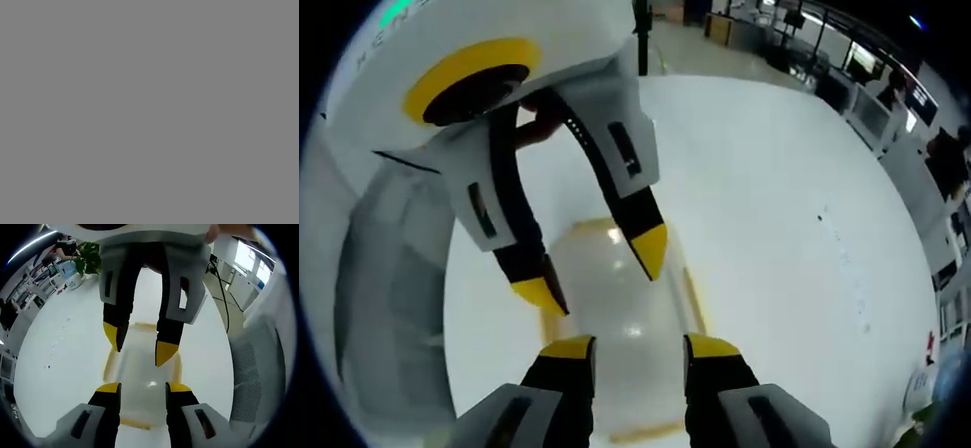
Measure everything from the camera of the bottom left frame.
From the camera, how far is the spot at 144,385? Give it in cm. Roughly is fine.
20

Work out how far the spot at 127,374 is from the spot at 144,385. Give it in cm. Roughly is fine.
4

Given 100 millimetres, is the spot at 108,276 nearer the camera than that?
yes

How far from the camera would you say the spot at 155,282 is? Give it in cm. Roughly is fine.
41

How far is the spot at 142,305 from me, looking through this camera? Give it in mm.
324

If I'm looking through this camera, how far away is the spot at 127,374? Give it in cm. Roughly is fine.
21

